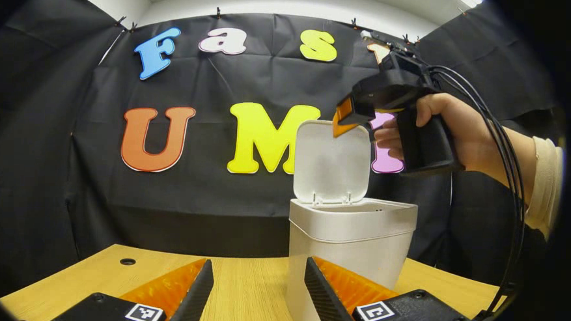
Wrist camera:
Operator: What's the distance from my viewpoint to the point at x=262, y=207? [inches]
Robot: 25.5in.
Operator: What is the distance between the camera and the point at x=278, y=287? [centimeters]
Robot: 40.6cm.
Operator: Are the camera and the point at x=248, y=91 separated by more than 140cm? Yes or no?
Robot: No.
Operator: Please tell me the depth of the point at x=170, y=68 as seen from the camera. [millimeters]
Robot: 685mm.
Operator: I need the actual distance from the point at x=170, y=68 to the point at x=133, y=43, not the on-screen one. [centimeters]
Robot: 30.9cm.
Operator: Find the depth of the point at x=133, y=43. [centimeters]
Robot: 62.8cm.
